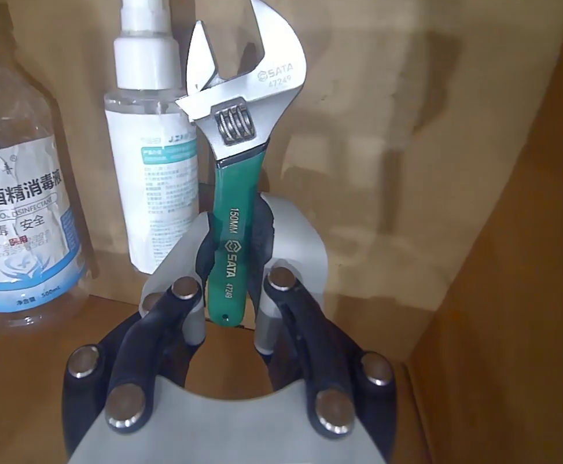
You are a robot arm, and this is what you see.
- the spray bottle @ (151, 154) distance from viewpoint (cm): 11
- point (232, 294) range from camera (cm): 13
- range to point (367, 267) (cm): 17
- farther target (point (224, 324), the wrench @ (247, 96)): point (224, 324)
